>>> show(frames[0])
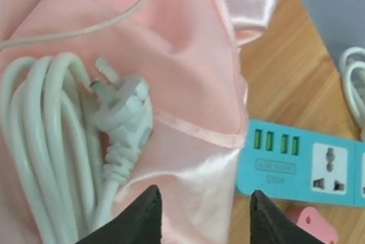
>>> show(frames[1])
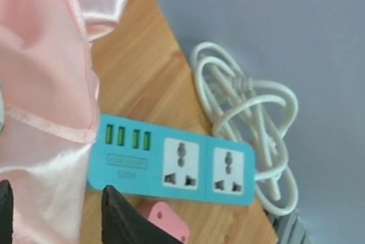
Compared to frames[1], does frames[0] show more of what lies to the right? no
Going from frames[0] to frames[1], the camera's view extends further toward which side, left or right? right
